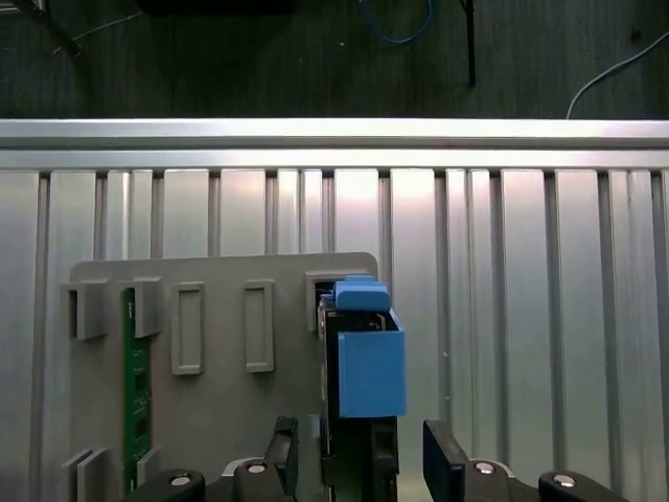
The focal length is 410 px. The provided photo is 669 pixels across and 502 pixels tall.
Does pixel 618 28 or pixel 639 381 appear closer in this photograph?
pixel 639 381

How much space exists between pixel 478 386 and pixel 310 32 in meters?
1.123

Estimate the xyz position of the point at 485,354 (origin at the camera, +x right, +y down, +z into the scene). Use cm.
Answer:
(10.4, 6.8, 28.4)

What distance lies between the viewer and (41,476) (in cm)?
27.1

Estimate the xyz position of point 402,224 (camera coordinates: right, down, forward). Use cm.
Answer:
(4.7, -2.2, 28.7)

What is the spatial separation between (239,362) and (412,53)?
111.3cm

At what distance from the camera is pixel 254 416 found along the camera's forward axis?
0.268 meters

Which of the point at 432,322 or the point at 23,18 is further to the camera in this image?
the point at 23,18

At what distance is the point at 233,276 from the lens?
0.892 ft

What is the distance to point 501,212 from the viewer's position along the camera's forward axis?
29.1 cm

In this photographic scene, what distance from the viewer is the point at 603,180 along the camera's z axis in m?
0.296

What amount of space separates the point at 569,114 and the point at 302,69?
2.476ft

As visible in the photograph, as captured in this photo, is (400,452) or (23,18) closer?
(400,452)

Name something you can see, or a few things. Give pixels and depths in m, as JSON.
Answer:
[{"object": "green memory module", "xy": [134, 388], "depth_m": 0.249}]

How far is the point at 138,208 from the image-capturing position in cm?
28.0

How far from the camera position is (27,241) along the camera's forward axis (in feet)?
0.909

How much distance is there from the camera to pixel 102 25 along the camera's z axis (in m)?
1.130

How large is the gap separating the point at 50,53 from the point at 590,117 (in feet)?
4.947
